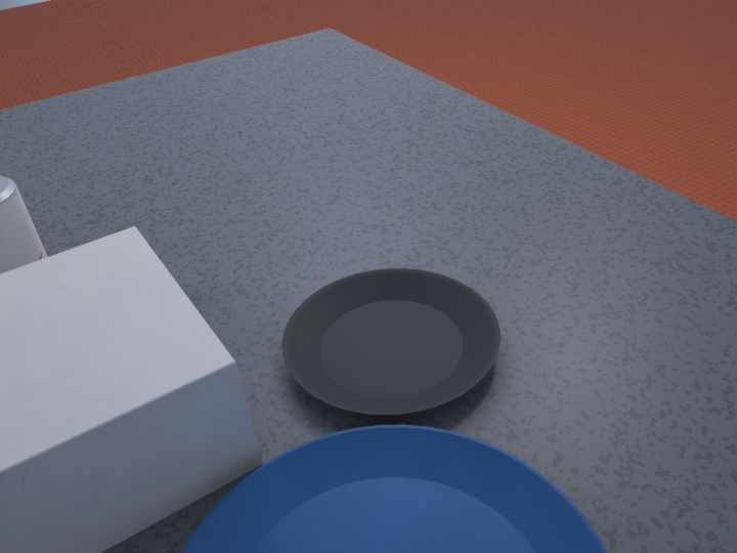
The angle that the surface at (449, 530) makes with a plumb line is 90 degrees.
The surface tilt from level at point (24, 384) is 0 degrees.
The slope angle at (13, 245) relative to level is 90 degrees.
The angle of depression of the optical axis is 36 degrees.
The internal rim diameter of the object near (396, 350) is 17 centimeters.
